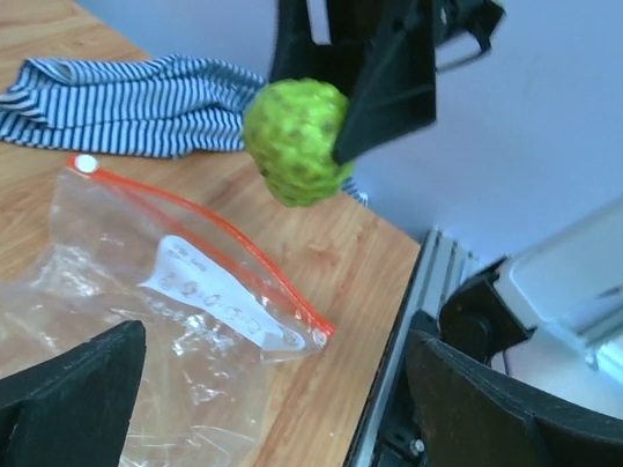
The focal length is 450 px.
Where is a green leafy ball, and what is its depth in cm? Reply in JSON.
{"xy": [294, 120], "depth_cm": 26.1}
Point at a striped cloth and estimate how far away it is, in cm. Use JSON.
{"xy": [170, 106], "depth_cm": 56.8}
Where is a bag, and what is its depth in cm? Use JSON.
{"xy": [134, 253], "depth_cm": 36.0}
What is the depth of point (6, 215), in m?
0.40
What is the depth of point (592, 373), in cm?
64.6
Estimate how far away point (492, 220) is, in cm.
68.1
